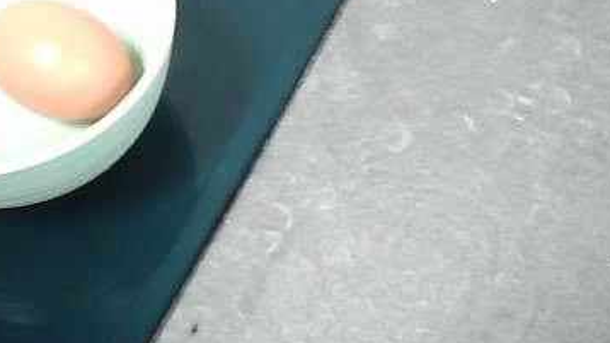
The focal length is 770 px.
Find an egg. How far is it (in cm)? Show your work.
Pixel: (53, 55)
Endpoints: (32, 108), (81, 11)
Size in pixels = √((81 - 32)² + (108 - 11)²) = 109 px
Physical size ≈ 4.1 cm
Depth = focal length × physical size / size in pixels = 770 × 4.1 / 109 = 29.0 cm
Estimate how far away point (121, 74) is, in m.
0.28
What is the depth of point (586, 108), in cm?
32.7
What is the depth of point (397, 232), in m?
0.30
